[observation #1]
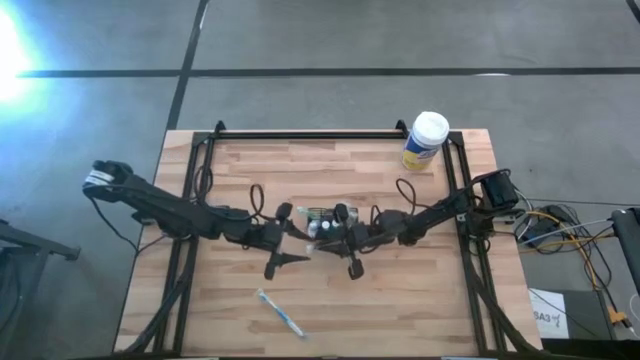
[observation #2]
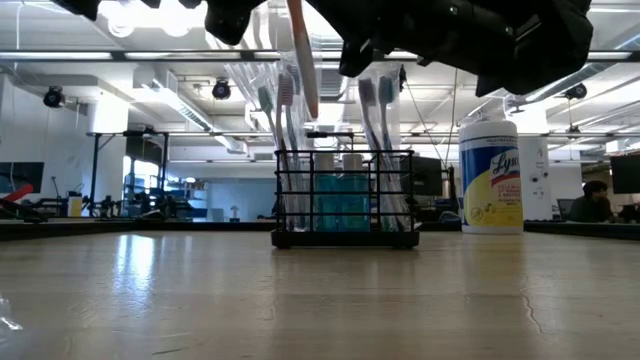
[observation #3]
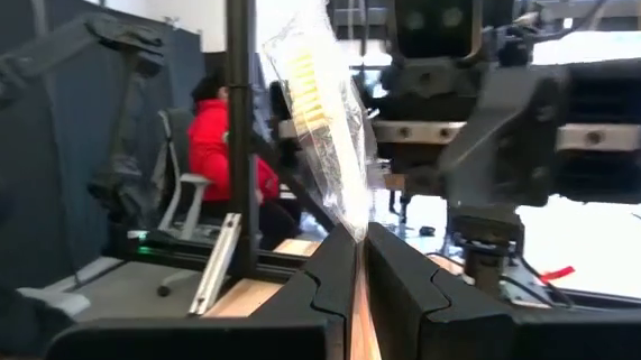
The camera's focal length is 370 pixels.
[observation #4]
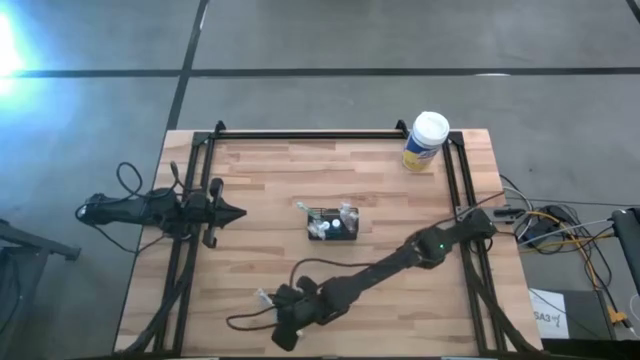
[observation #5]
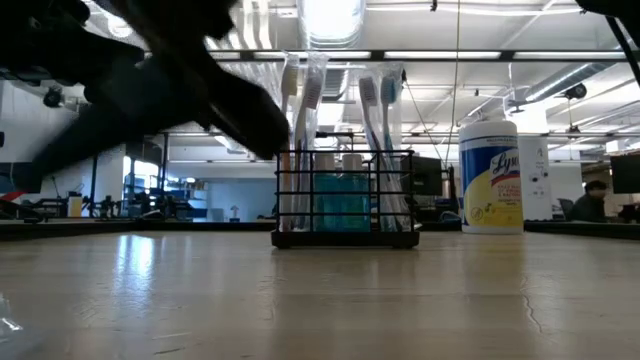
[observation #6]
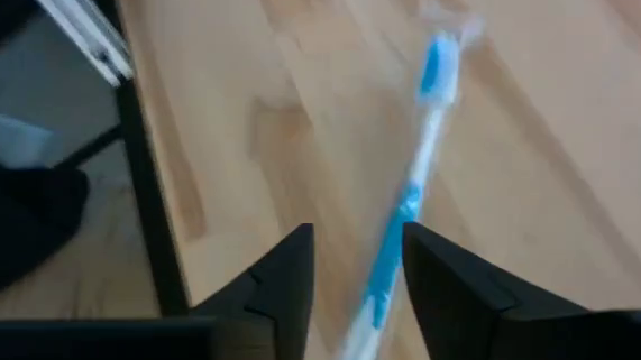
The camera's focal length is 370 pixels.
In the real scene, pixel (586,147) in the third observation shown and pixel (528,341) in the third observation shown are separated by 14 cm, point to point.
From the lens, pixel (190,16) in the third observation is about 324 cm away.
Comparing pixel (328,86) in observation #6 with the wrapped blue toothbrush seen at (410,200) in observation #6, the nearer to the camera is the wrapped blue toothbrush seen at (410,200) in observation #6.
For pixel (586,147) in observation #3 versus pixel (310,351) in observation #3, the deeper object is pixel (586,147) in observation #3.
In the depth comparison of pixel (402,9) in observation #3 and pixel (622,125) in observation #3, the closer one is pixel (622,125) in observation #3.
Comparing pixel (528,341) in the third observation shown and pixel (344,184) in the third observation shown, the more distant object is pixel (344,184) in the third observation shown.
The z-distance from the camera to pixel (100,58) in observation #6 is 24 cm.
